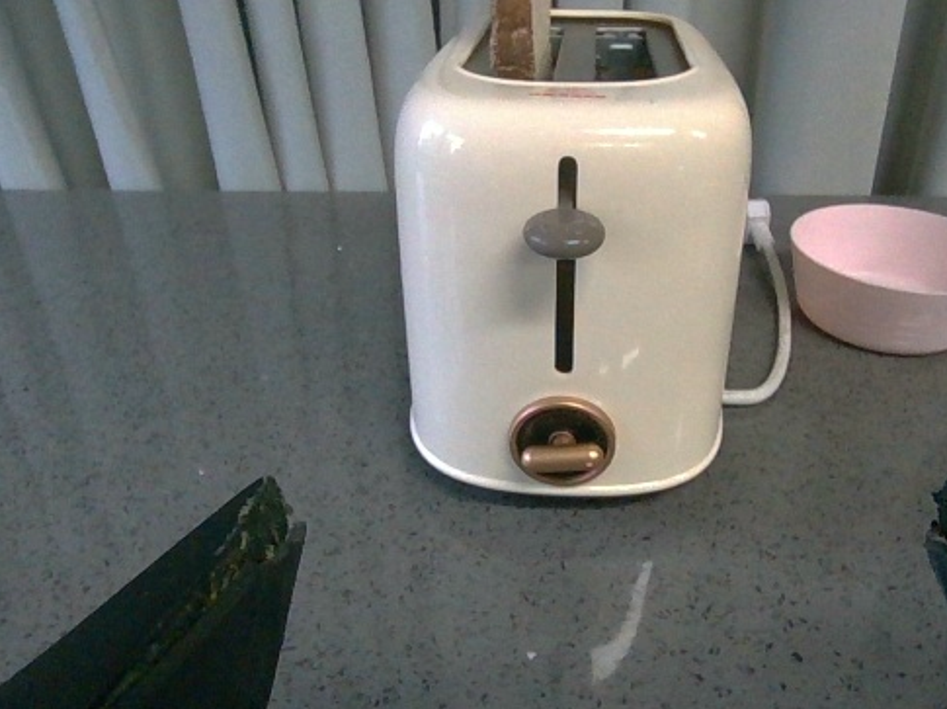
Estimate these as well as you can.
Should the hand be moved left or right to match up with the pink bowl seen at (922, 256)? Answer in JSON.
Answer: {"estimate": "right"}
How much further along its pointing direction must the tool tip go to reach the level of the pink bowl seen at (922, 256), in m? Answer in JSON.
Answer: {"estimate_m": 0.347}
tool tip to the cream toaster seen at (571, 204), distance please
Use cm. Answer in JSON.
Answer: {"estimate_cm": 15.4}
